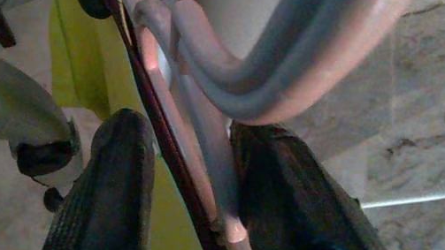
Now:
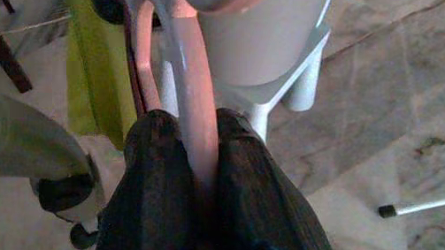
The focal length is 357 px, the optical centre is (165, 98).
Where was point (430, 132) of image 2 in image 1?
[402, 134]
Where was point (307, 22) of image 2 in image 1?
hidden
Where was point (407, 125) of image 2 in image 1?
[382, 125]
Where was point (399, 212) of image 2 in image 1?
[363, 206]
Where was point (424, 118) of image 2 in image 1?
[400, 120]
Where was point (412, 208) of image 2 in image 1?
[375, 204]
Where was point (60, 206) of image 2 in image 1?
[38, 171]
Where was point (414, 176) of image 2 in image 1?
[382, 173]
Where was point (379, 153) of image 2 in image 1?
[353, 148]
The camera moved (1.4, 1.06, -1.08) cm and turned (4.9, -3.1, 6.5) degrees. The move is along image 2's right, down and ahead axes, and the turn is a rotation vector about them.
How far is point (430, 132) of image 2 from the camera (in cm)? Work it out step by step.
Match in image 1: (402, 134)
Lens distortion: small
Corrected for the turn = (402, 134) rotated by (-4.9, 3.1, -6.5) degrees = (438, 137)
Shift in x = 438 − 430 = 8 px, too small to triangulate
Estimated depth ≈ 91.3 cm
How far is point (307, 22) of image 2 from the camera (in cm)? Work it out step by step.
Match in image 1: hidden, so can't triangulate
Estimated depth ≈ 61.7 cm
